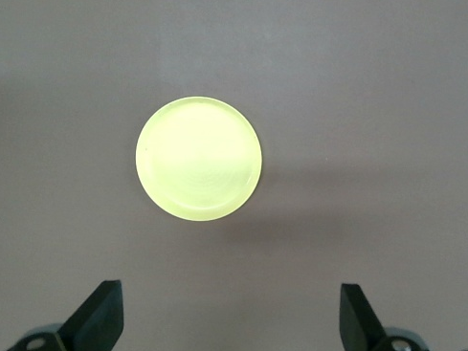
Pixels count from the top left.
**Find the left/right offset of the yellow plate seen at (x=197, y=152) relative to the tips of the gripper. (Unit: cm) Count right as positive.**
-7.8

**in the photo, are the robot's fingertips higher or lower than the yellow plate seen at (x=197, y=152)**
lower

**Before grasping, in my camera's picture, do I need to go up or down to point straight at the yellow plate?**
up

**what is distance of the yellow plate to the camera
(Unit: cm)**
56.0

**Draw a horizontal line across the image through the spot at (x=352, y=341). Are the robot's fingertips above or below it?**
above

